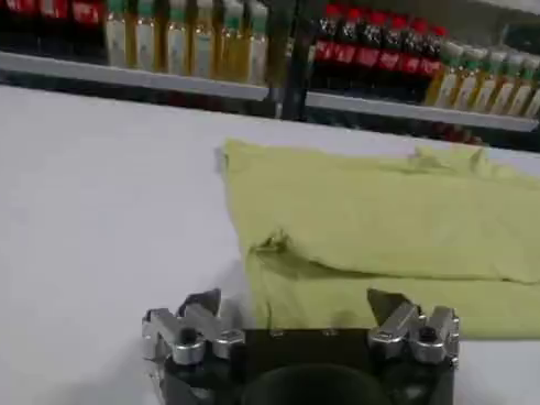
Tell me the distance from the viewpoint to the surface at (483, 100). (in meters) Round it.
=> 1.21 m.
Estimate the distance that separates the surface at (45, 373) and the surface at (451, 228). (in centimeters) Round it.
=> 36 cm.
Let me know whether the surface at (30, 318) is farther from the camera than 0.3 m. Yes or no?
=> No.
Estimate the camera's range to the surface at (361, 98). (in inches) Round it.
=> 43 in.
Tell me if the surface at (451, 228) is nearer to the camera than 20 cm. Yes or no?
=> No.
